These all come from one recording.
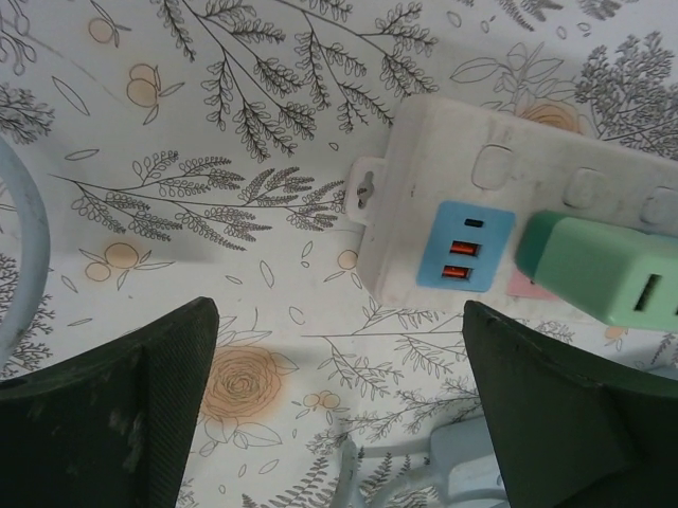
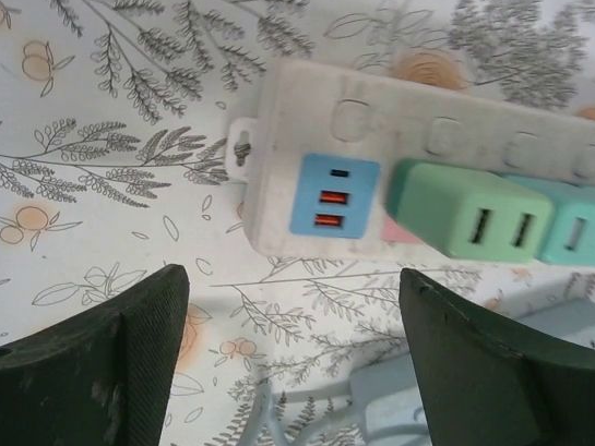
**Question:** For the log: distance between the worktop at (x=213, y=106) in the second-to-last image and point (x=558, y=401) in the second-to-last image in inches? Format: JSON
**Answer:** {"estimate_in": 5}

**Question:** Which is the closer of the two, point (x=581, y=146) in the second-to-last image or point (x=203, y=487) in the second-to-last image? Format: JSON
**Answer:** {"estimate": "point (x=581, y=146) in the second-to-last image"}

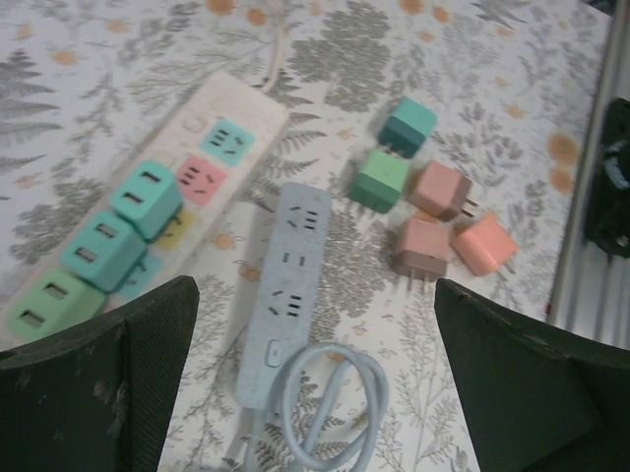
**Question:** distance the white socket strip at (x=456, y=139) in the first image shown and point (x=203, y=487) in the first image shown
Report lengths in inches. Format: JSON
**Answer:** {"estimate_in": 8}

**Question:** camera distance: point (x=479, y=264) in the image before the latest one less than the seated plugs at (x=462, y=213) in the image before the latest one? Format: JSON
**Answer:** {"estimate": false}

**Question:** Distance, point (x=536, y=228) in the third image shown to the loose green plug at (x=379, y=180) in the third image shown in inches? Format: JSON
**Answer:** {"estimate_in": 7}

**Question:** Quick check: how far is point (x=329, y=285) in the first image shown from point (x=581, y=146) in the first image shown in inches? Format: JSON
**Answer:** {"estimate_in": 4}

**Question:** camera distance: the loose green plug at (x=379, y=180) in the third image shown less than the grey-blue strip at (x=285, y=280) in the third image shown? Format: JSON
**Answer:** {"estimate": false}

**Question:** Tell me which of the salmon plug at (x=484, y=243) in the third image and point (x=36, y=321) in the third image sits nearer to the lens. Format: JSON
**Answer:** {"estimate": "point (x=36, y=321) in the third image"}

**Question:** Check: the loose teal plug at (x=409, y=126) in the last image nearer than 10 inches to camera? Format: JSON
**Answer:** {"estimate": false}

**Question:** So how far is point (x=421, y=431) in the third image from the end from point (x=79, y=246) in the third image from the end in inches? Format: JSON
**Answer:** {"estimate_in": 8}

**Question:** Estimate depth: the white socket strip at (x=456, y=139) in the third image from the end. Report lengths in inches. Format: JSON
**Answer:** {"estimate_in": 5}

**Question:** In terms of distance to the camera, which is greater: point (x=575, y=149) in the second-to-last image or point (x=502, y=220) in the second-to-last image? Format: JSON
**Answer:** {"estimate": "point (x=575, y=149) in the second-to-last image"}

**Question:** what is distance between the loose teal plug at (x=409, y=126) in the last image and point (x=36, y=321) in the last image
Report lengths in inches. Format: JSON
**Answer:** {"estimate_in": 13}

